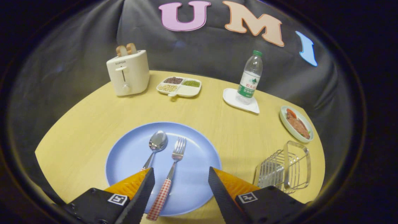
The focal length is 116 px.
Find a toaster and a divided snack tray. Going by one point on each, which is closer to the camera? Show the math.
Toaster: at (128, 73), depth: about 32.5 cm
Divided snack tray: at (179, 86), depth: about 42.7 cm
Compare the depths: 32.5 < 42.7
Closer: toaster
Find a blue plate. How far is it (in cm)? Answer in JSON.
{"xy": [199, 190], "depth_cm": 16.3}
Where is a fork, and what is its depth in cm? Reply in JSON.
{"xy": [168, 178], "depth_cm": 17.9}
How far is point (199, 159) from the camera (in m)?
0.215
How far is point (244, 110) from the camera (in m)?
0.358
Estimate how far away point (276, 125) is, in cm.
30.9
